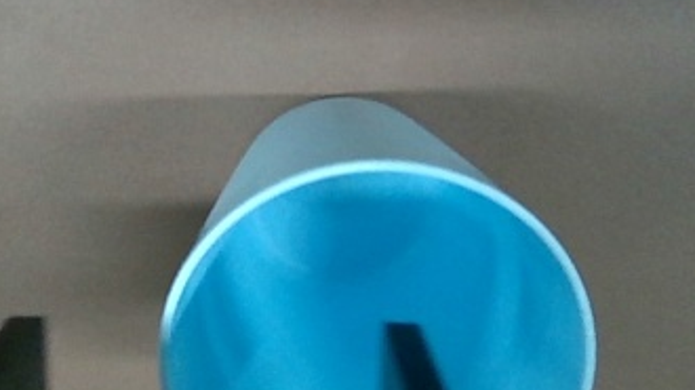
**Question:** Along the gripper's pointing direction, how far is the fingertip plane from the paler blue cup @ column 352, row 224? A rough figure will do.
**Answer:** ~6 centimetres.

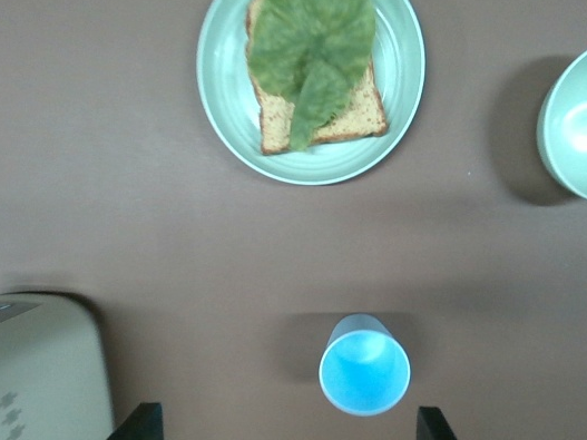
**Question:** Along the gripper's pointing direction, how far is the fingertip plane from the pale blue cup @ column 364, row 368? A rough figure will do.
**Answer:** ~27 centimetres.

